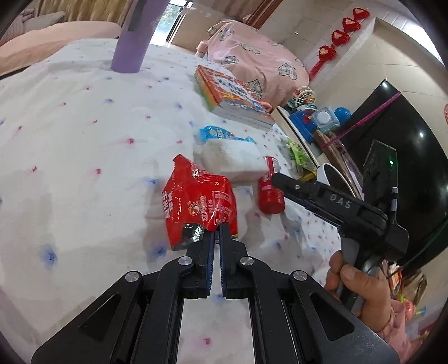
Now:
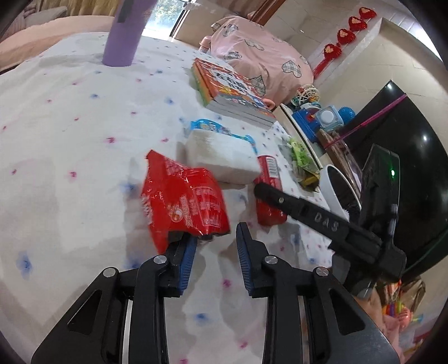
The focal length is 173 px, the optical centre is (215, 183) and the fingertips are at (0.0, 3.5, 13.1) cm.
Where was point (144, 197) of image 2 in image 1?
[165, 194]
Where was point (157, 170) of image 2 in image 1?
[181, 173]
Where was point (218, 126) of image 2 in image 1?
[224, 131]
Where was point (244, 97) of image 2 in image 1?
[245, 102]
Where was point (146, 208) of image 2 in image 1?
[166, 203]
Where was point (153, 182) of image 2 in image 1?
[177, 182]
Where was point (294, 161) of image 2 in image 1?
[293, 160]
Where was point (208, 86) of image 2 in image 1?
[212, 92]
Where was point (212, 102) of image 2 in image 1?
[217, 107]
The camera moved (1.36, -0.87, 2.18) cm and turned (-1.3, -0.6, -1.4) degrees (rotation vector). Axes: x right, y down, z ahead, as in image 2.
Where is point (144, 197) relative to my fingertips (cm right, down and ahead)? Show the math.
Same point in image 1: (165, 194)
Lens distortion: too large to triangulate
Depth by eye ≈ 11.9 cm
Right of the camera ≈ -5.3 cm
Down from the camera ≈ 1.0 cm
From the fingertips = (right, down, depth) − fingertips = (-5.3, 1.0, 11.9) − (0.0, 3.5, 13.1) = (-5.3, -2.5, -1.2) cm
Would closing now pinch that exact spot? no
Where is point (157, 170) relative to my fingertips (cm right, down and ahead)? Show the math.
Same point in image 1: (181, 173)
Lens distortion: too large to triangulate
Depth by eye ≈ 11.7 cm
Right of the camera ≈ -4.1 cm
Down from the camera ≈ -0.9 cm
From the fingertips = (right, down, depth) − fingertips = (-4.1, -0.9, 11.7) − (0.0, 3.5, 13.1) = (-4.1, -4.4, -1.4) cm
Would closing now pinch that exact spot? no
